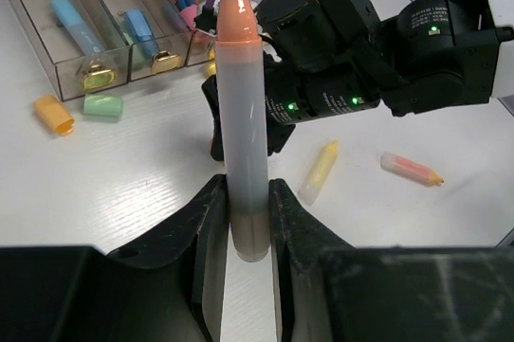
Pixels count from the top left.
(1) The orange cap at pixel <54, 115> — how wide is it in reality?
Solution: Approximately 2.3 cm
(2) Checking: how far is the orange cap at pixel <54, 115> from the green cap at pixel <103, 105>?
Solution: Approximately 4.9 cm
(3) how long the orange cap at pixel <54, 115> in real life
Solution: Approximately 4.6 cm
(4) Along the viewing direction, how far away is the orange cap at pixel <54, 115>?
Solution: Approximately 37.7 cm
